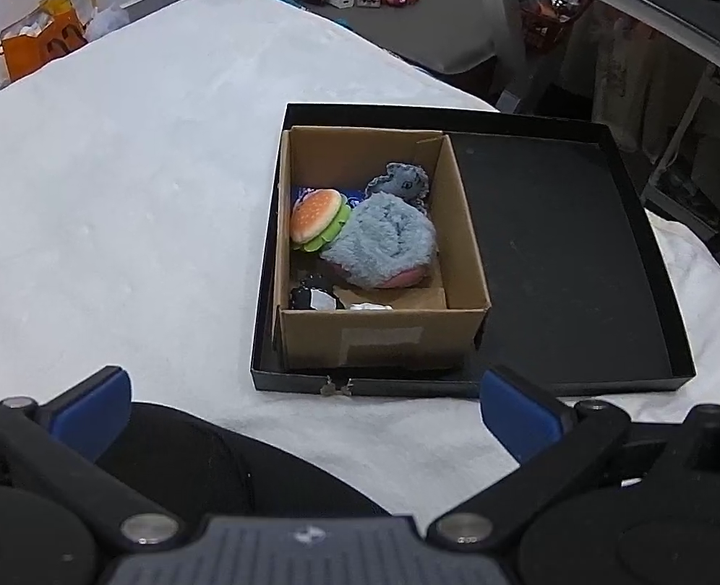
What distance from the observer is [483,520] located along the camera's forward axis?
6.6cm

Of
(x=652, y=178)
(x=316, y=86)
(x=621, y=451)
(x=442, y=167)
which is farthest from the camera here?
(x=652, y=178)

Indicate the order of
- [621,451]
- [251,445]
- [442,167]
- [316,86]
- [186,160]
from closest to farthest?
[621,451] < [251,445] < [442,167] < [186,160] < [316,86]

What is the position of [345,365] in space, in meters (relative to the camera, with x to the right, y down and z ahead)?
(-0.010, 0.055, 0.405)

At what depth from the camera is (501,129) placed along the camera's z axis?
60.1 centimetres

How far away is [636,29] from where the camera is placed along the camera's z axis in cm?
70.5

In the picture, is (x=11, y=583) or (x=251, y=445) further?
(x=251, y=445)

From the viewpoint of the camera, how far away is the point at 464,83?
76.8 centimetres

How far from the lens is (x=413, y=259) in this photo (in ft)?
1.395

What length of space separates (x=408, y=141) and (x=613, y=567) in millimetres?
446

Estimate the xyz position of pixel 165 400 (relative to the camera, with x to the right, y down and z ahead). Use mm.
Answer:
(-151, 88, 399)

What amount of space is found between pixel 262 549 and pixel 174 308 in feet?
1.372

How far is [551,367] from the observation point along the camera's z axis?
0.444m

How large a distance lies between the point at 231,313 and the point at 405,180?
0.197 meters

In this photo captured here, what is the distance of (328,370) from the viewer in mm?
420

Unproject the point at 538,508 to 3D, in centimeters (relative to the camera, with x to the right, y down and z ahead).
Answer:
(2.5, 3.0, 6.7)

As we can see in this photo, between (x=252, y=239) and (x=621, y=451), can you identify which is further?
(x=252, y=239)

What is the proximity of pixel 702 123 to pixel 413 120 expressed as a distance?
672 mm

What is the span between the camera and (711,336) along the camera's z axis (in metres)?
0.472

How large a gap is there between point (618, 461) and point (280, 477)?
0.257m

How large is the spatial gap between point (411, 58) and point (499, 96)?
29.1 centimetres

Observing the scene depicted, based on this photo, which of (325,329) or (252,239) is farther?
(252,239)

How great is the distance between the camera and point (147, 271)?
1.532 ft
